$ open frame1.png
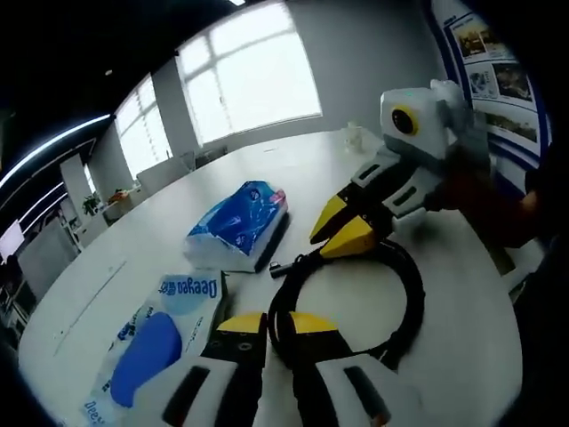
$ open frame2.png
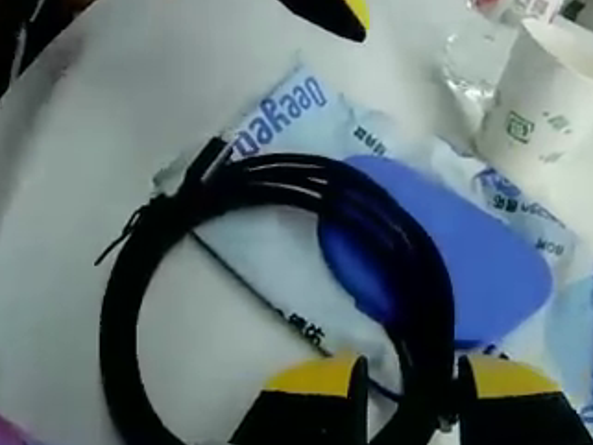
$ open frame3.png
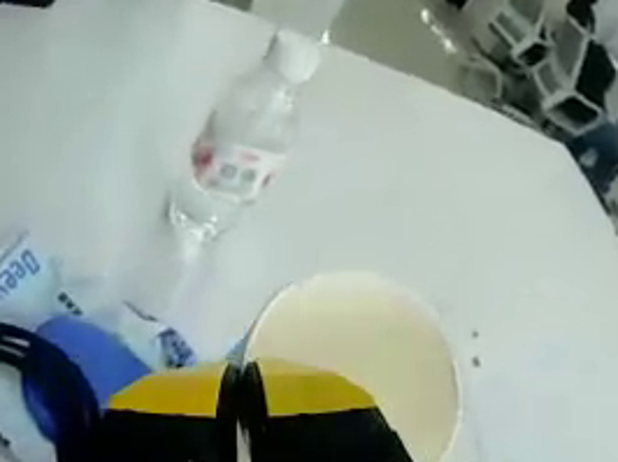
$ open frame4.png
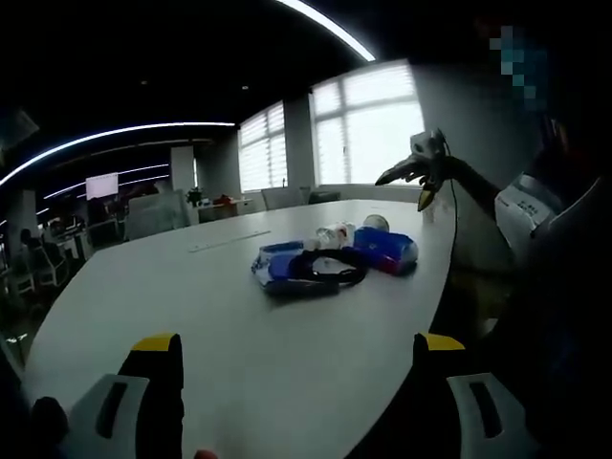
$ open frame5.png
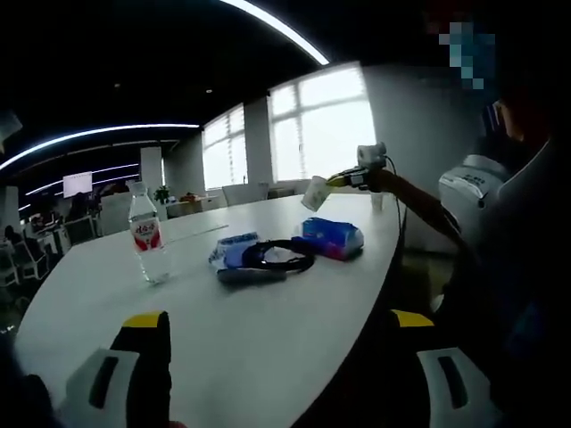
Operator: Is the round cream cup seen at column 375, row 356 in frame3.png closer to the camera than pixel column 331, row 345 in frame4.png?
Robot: Yes
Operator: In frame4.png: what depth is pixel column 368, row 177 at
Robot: About 253.6 cm
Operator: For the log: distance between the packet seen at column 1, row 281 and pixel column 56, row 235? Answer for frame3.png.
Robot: About 7.2 cm
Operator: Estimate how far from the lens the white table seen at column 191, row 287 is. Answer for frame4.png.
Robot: About 30.9 cm
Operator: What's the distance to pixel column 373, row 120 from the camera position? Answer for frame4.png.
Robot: About 224.5 cm
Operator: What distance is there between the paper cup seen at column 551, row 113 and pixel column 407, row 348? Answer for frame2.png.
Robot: About 13.4 cm
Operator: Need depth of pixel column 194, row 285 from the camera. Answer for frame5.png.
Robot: About 26.7 cm
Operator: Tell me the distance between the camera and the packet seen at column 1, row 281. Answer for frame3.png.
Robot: About 25.4 cm
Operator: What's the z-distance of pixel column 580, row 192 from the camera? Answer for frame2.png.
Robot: About 20.9 cm
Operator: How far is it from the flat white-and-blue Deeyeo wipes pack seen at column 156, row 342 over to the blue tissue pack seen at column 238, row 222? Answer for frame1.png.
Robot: About 15.8 cm
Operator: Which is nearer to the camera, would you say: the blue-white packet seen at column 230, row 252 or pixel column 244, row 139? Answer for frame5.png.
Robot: The blue-white packet seen at column 230, row 252
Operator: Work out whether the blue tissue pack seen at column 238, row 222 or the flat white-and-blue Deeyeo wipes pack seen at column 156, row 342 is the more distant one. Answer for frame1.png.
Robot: The blue tissue pack
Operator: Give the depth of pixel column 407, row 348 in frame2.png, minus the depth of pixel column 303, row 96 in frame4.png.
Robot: -269.2 cm
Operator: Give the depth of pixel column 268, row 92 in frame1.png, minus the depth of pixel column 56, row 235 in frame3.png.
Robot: 148.4 cm
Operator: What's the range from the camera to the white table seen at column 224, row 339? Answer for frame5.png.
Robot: About 15.9 cm
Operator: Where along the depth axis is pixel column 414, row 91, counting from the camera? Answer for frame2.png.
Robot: About 24.6 cm
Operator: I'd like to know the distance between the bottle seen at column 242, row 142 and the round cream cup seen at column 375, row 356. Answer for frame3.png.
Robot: About 19.8 cm
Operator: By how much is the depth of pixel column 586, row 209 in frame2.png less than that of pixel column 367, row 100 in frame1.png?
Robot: 129.8 cm
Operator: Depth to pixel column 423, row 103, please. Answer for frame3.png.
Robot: About 75.7 cm
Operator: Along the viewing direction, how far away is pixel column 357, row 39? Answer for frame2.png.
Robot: About 13.3 cm
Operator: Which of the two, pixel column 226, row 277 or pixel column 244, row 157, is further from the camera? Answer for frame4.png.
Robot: Pixel column 244, row 157
